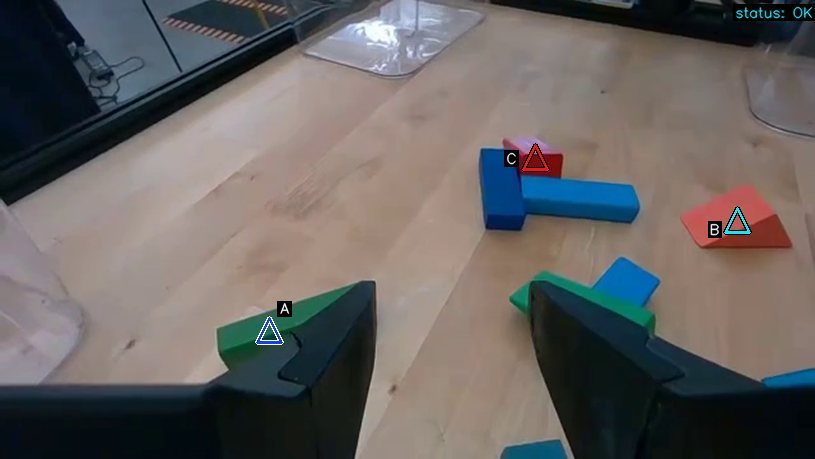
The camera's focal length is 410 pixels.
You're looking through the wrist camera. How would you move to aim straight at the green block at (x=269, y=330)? left: 3.0 inches, down: 2.1 inches
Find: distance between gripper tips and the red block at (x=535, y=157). approximately 8.1 inches
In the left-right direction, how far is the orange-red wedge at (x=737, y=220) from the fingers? right: 7.5 inches
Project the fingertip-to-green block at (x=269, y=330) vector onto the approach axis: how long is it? approximately 2.7 inches
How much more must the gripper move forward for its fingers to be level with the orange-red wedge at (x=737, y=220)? approximately 5.6 inches
